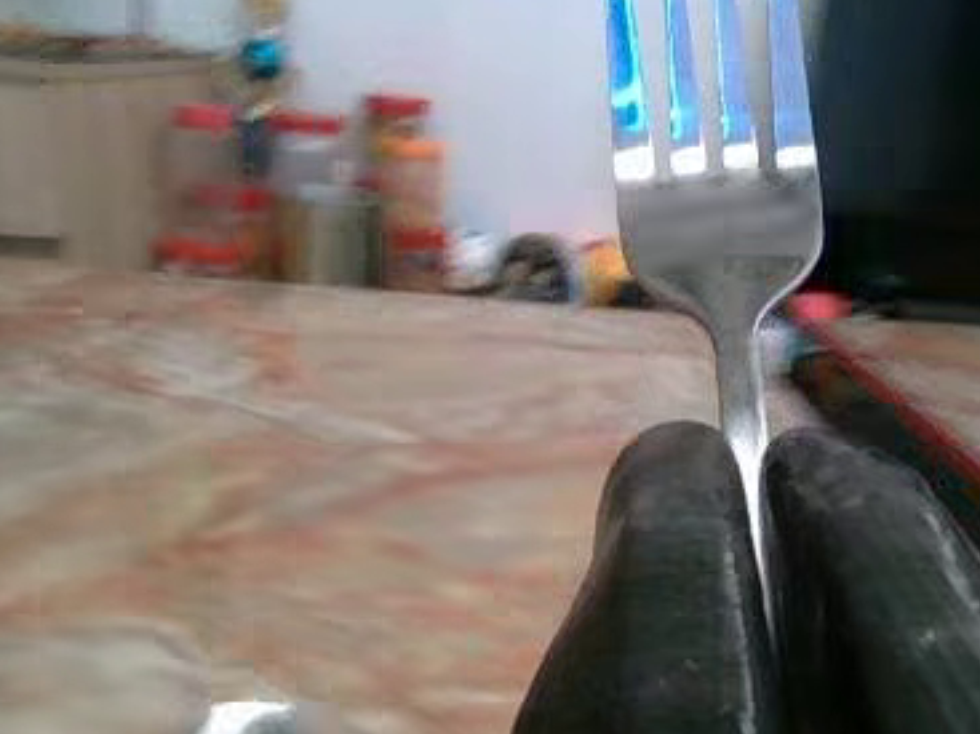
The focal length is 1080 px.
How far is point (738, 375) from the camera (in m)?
0.113
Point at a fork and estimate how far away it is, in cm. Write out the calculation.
Location: (719, 217)
Endpoints: (620, 231), (821, 209)
Apparent size = √((821 − 620)² + (231 − 209)²) = 202 px
Physical size ≈ 2.4 cm
Distance = focal length × physical size ÷ apparent size = 1080 × 2.4 ÷ 202 = 12.8 cm
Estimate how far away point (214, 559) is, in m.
0.460
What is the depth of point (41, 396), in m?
0.629
